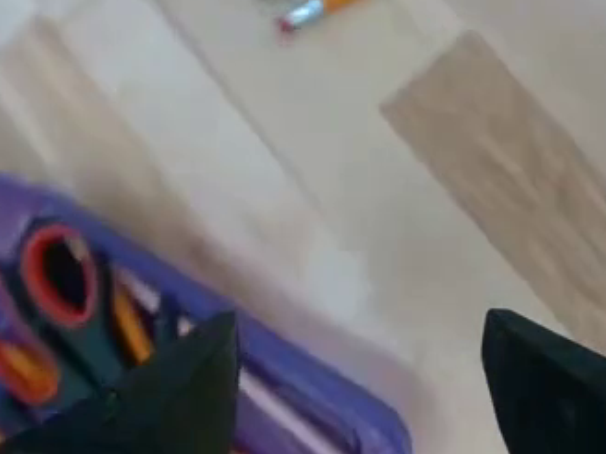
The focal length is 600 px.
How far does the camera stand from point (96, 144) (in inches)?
10.81

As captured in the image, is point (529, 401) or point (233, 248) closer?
point (529, 401)

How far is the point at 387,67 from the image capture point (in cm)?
23.7

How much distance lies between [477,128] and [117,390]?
0.186m

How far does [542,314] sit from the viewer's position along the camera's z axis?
0.218 m

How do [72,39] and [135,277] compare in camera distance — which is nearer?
[135,277]

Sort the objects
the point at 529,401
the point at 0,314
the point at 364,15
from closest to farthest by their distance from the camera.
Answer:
the point at 529,401 → the point at 364,15 → the point at 0,314

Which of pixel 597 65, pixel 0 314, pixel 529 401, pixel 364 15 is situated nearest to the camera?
pixel 529 401

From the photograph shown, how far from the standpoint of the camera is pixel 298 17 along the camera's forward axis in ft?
0.802

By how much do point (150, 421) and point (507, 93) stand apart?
19.8cm

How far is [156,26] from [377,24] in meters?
0.100

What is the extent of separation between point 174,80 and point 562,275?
0.586ft

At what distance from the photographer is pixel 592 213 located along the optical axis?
21.4 centimetres

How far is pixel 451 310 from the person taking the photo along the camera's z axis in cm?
22.8

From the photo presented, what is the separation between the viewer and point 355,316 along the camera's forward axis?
0.239m

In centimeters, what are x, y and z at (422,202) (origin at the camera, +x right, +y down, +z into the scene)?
(4.6, -1.0, 23.2)

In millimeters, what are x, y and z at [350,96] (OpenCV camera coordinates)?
(19, -52, 241)

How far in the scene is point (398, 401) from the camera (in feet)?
0.764

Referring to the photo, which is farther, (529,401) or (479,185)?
(479,185)

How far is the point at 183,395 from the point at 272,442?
0.184m

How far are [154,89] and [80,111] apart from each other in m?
0.039

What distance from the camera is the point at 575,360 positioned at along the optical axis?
0.271 ft

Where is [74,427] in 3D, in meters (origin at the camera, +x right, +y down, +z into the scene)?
(-0.025, 0.022, 0.064)
